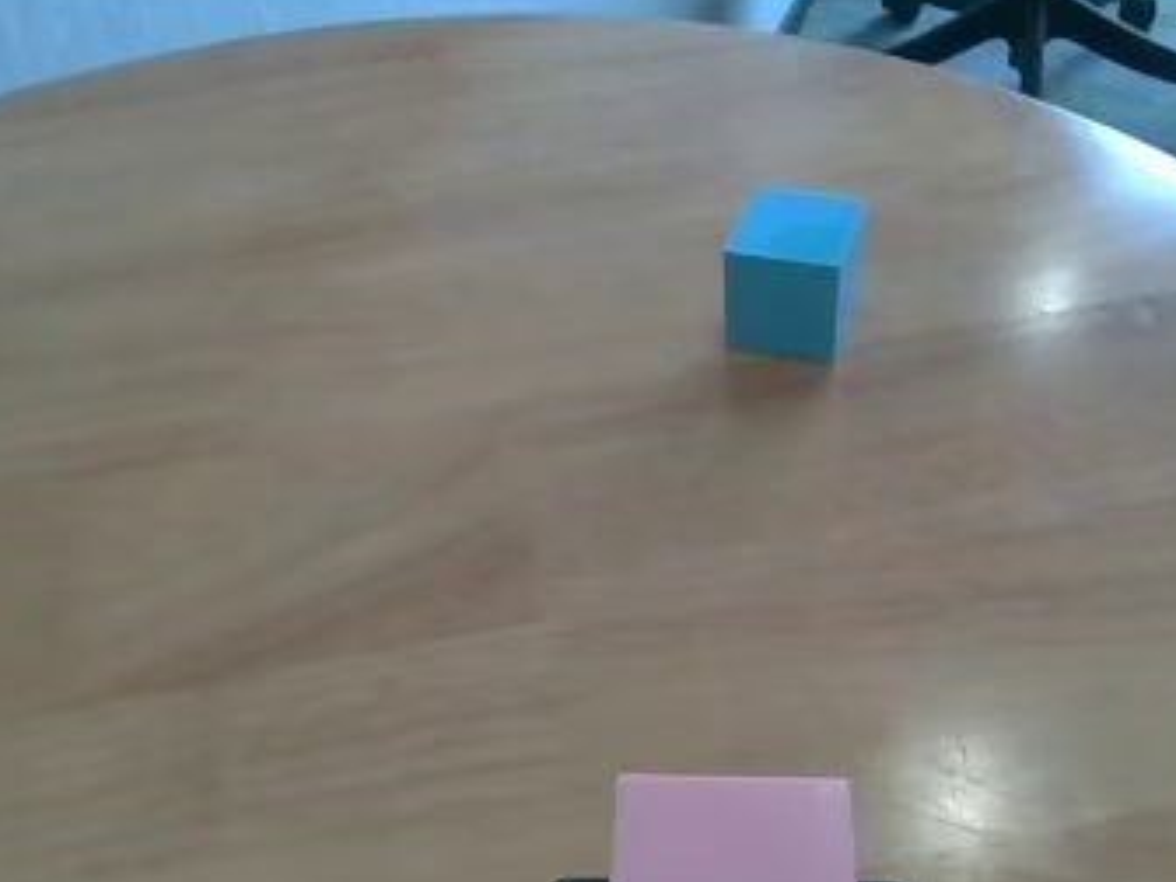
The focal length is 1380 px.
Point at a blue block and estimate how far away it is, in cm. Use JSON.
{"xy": [792, 250], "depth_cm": 34.0}
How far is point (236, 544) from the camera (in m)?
0.326
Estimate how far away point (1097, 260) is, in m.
0.382
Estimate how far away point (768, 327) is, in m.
0.356
